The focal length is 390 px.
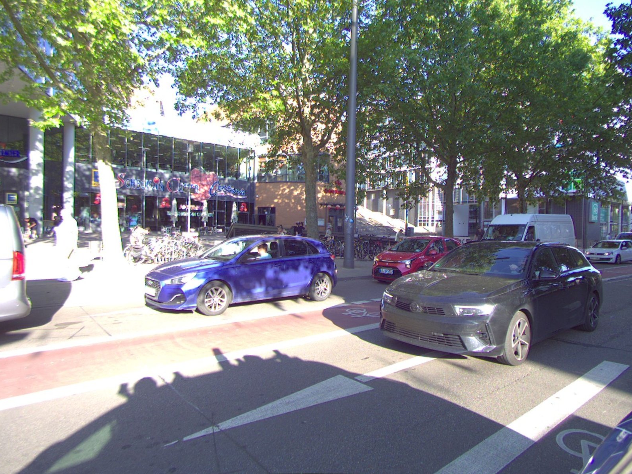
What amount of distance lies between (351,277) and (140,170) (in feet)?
106

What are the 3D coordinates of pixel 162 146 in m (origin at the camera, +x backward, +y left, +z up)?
(-46.67, 18.44, 10.39)

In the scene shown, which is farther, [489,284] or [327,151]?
[327,151]

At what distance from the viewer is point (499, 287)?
14.9ft

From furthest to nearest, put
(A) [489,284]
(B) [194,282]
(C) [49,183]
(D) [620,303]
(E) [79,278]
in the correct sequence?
1. (C) [49,183]
2. (E) [79,278]
3. (D) [620,303]
4. (B) [194,282]
5. (A) [489,284]

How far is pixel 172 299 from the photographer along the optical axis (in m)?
6.95

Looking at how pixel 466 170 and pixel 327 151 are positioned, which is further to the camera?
pixel 466 170

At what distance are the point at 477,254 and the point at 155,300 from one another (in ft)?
18.9

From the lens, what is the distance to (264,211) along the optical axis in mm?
49719

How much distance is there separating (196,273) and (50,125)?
7.51 meters

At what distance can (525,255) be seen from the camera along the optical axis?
5.90m

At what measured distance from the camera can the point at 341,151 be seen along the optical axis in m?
18.4

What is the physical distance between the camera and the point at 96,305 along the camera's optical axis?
765 cm

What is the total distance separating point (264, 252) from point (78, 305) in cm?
378

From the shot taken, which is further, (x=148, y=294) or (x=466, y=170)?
(x=466, y=170)

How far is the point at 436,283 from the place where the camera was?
505cm

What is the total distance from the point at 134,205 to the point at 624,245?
39344 mm

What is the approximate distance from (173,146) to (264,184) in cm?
1156

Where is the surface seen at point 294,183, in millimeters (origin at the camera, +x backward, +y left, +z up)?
(-44978, 2560, 5888)

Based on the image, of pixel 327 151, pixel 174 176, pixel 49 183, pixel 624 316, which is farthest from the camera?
pixel 174 176

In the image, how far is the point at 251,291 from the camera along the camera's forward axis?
7.70 m

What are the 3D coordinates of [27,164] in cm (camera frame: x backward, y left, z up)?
(-2658, 1972, 478)

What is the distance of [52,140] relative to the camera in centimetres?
3756
